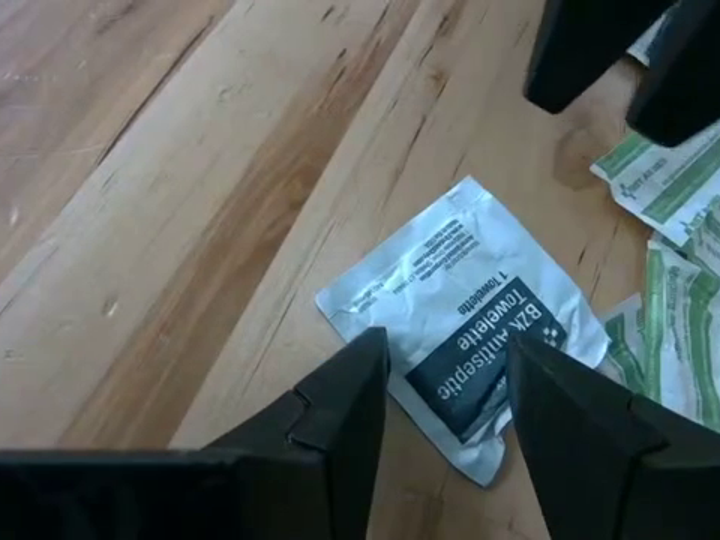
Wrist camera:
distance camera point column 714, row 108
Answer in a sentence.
The distance from the camera to point column 714, row 108 is 69 millimetres.
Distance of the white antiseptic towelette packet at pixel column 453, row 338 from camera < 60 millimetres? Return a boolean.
false
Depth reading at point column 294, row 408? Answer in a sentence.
From the lens, point column 294, row 408 is about 69 millimetres away.
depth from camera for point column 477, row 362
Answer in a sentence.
The camera is separated from point column 477, row 362 by 102 millimetres.
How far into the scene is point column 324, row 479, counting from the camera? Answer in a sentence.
Measured from the camera, point column 324, row 479 is 57 millimetres away.
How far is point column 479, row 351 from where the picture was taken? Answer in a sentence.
The picture puts point column 479, row 351 at a depth of 103 millimetres.
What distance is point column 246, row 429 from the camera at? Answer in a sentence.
The distance from the camera to point column 246, row 429 comes out to 64 millimetres.
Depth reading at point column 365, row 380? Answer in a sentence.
The range from the camera to point column 365, row 380 is 79 millimetres.
